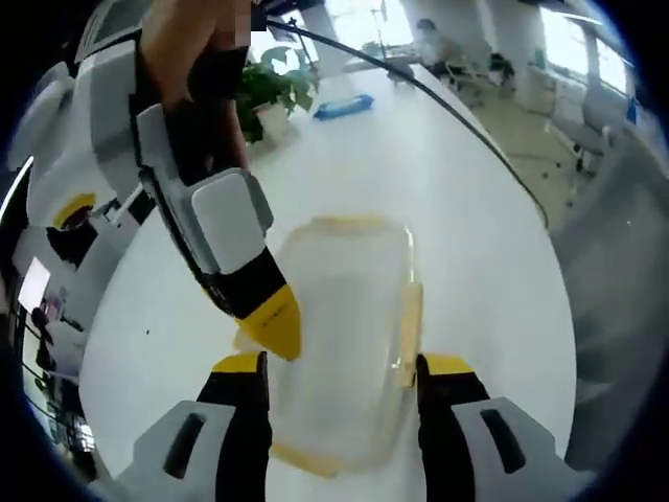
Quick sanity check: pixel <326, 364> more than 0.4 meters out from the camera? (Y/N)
N
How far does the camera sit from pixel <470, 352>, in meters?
around 0.146 meters
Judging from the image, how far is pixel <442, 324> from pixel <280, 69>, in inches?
around 26.1 inches
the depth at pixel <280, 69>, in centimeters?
around 43.2 centimeters
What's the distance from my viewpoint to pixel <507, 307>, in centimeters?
around 15.5 centimeters
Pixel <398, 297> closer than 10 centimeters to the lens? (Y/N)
N
